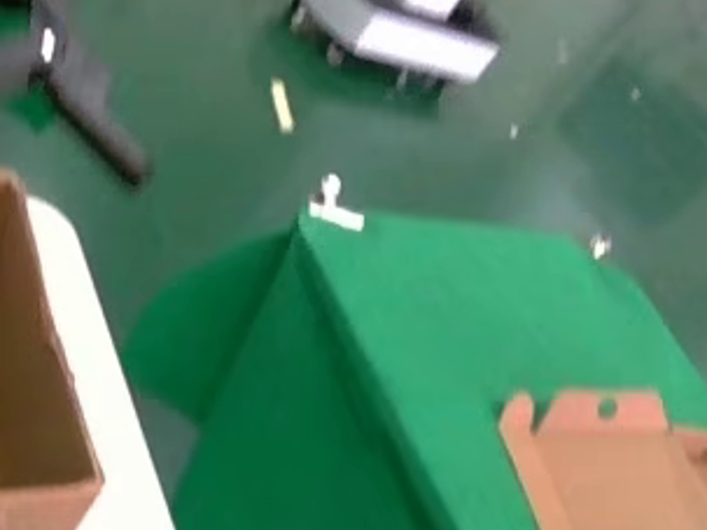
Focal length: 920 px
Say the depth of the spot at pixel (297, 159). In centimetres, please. 264.1 cm
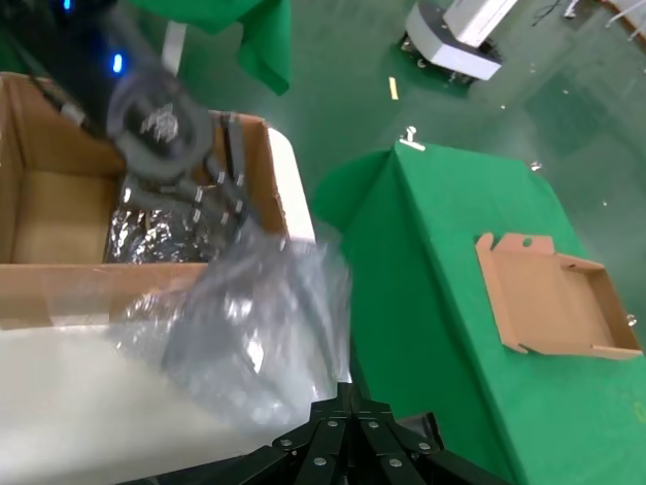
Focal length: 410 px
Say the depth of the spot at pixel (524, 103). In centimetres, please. 349.9 cm
